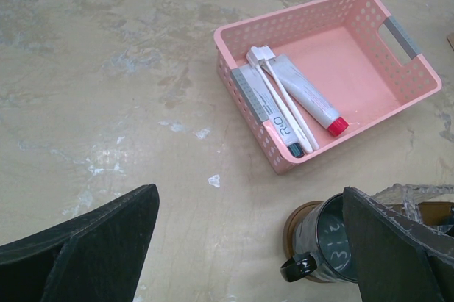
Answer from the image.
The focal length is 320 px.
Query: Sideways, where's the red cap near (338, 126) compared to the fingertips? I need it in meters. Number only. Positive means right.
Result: 0.115
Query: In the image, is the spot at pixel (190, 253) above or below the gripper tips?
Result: Below
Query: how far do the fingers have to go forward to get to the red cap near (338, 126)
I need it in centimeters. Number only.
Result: 24.9
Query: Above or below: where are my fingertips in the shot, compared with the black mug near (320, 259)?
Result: Above
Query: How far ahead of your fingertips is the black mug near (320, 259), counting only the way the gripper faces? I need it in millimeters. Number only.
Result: 38
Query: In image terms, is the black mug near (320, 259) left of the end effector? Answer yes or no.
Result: No
